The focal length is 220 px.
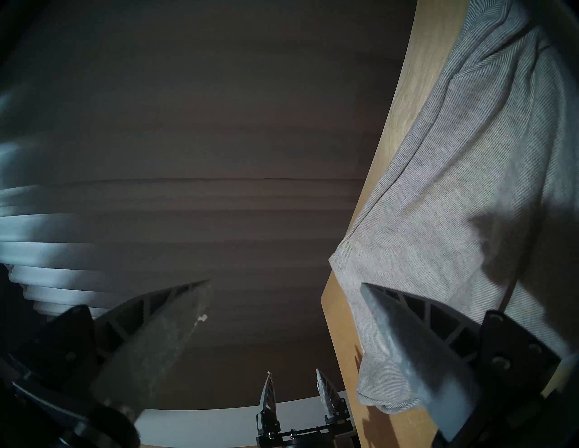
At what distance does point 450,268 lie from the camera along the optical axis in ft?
0.596

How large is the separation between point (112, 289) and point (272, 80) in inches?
57.07

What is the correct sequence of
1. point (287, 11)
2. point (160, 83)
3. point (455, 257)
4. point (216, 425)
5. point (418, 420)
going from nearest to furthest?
point (455, 257) < point (418, 420) < point (287, 11) < point (160, 83) < point (216, 425)

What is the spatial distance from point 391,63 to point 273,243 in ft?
2.925

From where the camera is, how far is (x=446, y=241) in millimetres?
184

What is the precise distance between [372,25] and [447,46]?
59.5cm

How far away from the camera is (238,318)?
159.7cm

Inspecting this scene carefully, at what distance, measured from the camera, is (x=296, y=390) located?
1746 mm

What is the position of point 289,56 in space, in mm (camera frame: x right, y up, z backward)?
(10, 496, -607)

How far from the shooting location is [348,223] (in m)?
1.098

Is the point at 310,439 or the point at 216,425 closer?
the point at 310,439

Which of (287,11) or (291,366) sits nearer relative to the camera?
(287,11)

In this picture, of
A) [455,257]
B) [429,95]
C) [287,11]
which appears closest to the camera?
[429,95]

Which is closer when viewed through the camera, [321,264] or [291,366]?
[321,264]

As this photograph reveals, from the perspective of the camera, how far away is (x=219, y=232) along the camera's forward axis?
1.023 meters

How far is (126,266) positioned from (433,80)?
1.407 meters

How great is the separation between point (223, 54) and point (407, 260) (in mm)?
708

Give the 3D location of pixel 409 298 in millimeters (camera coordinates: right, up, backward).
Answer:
(49, -30, -84)

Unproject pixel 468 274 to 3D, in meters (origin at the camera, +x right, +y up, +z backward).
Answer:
(0.151, -0.043, -0.163)

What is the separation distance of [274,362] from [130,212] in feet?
5.880

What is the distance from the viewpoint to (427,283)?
21.1 centimetres

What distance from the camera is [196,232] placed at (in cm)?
100.4

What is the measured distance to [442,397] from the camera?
5.1 cm
